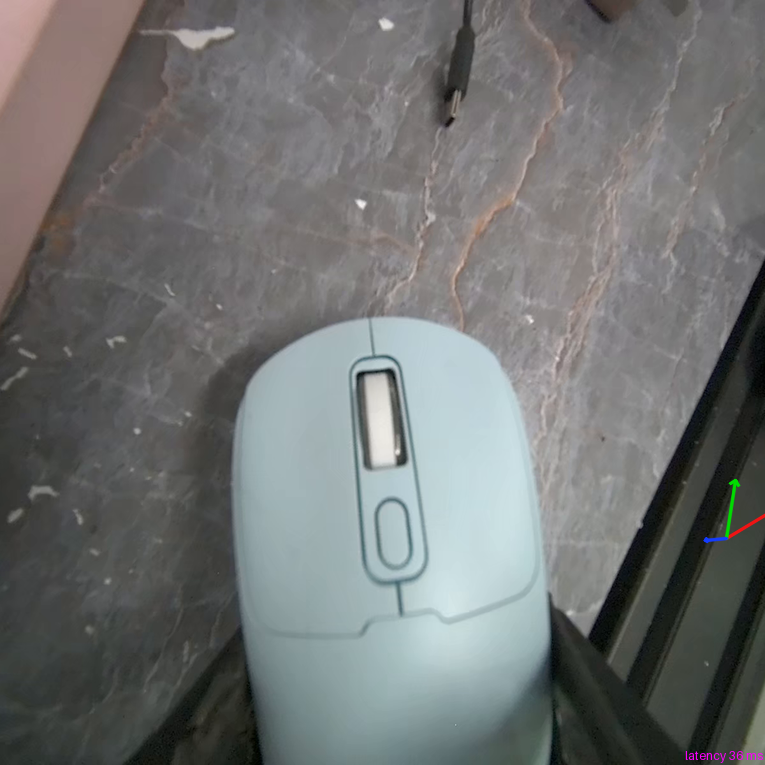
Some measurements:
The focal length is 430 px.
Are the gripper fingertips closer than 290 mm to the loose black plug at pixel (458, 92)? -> yes
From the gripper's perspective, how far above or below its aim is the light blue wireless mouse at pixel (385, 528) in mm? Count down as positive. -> -38
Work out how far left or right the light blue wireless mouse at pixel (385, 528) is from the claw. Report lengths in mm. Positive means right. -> -3
